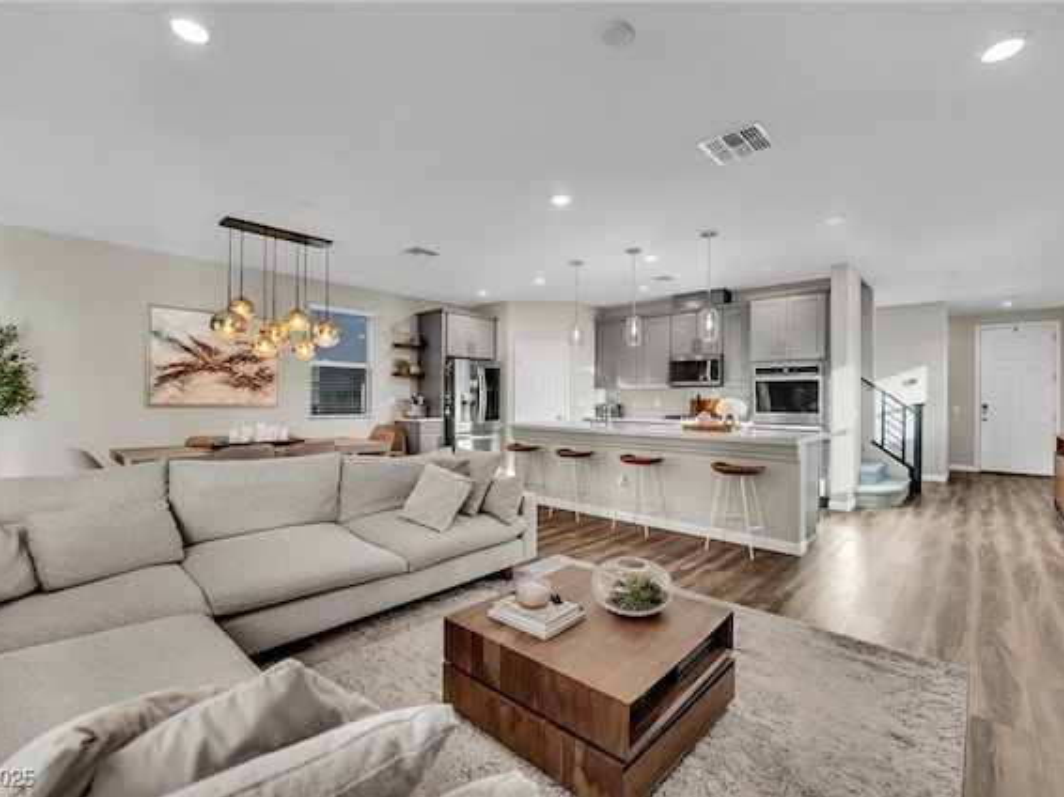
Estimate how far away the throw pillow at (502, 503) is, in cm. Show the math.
Opposite edges: (515, 476), (497, 520)
Physical span ≈ 32.4 cm
Apparent span = sqrt((515 - 497)^2 + (520 - 476)^2) = 48 px
Focal length ≈ 530 px
Depth = focal length * physical span / apparent span = 530 * 32.4 / 48 = 357.8 cm
